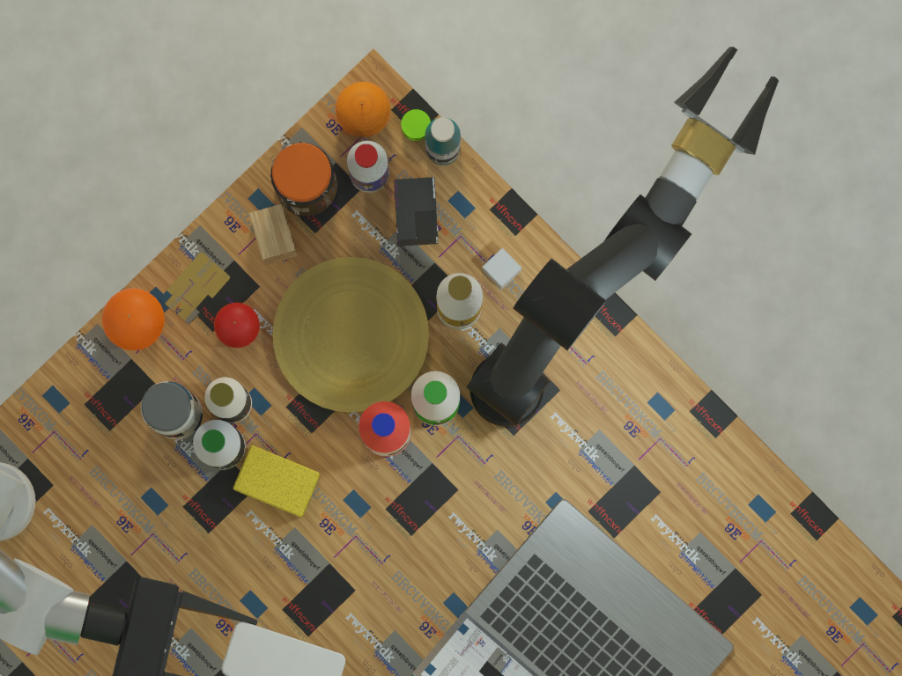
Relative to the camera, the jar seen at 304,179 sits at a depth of 3.26 m.
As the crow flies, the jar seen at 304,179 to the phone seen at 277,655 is 0.64 m.
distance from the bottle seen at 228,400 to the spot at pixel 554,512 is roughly 0.47 m
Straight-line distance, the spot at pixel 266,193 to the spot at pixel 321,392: 0.28 m.
